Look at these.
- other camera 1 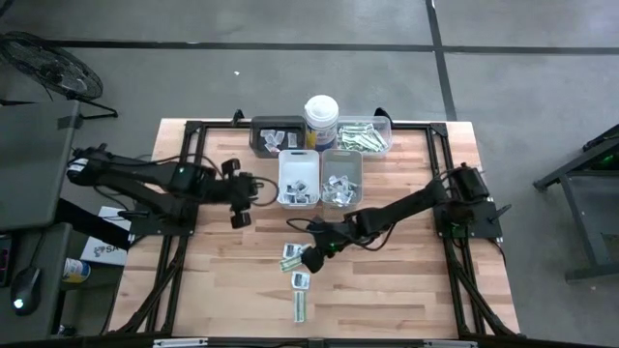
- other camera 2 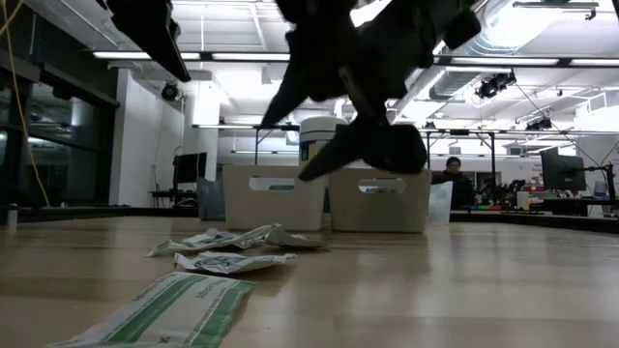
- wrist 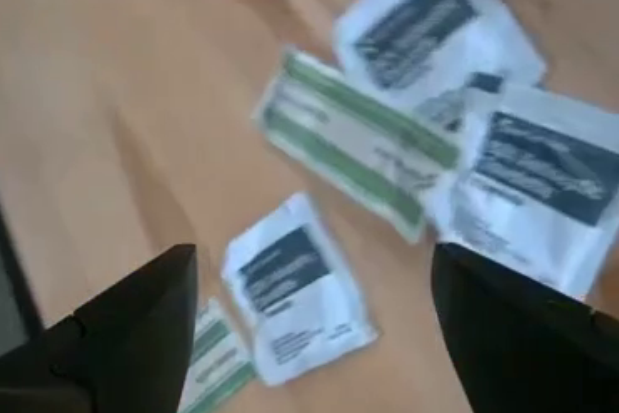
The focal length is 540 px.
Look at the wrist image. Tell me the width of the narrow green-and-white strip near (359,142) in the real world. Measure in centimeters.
3.2
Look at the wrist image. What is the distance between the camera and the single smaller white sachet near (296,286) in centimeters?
19.5
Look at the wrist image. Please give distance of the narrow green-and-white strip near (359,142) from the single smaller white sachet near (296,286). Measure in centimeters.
5.7
